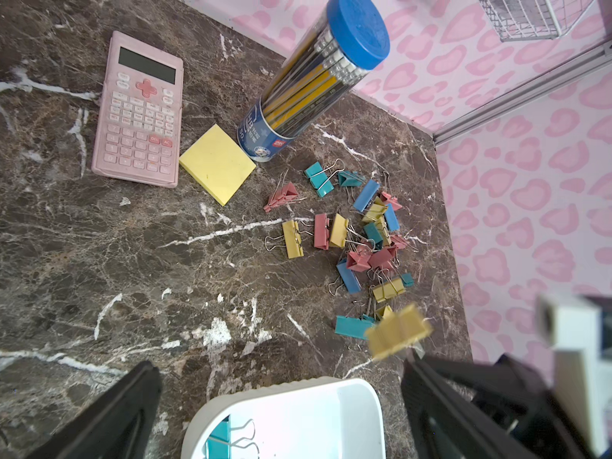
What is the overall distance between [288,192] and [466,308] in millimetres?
679

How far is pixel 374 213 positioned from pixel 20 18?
0.511 metres

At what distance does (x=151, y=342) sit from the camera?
0.818ft

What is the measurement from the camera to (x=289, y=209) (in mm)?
399

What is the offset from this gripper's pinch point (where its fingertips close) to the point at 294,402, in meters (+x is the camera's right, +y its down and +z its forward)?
(-0.007, 0.160, 0.239)

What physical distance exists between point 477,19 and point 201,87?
1.679ft

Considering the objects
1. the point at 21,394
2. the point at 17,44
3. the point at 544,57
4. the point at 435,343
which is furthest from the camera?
the point at 544,57

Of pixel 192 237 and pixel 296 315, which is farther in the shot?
pixel 296 315

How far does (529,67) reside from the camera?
63.1 centimetres

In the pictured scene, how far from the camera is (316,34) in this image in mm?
235

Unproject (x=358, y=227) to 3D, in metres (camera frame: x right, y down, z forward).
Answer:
(0.095, -0.004, 0.495)

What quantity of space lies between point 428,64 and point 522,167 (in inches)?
14.05

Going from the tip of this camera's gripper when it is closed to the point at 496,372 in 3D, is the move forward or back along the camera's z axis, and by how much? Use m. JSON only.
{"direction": "forward", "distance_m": 0.132}

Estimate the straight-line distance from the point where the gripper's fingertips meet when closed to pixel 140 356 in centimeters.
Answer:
22.4

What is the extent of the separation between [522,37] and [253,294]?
458 mm

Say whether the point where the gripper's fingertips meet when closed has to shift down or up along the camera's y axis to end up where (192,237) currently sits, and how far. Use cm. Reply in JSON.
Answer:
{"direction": "up", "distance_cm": 4.1}

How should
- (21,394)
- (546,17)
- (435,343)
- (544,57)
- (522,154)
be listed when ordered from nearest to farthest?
(21,394), (546,17), (435,343), (544,57), (522,154)

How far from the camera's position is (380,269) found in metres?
0.508

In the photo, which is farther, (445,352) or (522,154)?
(522,154)

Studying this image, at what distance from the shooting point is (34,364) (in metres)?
0.193

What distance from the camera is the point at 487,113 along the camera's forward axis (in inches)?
29.03

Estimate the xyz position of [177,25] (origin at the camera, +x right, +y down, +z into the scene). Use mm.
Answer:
(-179, -266, 339)

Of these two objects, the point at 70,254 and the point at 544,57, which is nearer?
the point at 70,254

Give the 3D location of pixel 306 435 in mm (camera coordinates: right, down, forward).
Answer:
(-1, 251, 336)

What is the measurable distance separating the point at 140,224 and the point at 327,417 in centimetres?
33.9

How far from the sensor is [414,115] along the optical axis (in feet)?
2.438

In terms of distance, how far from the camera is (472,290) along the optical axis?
30.01 inches
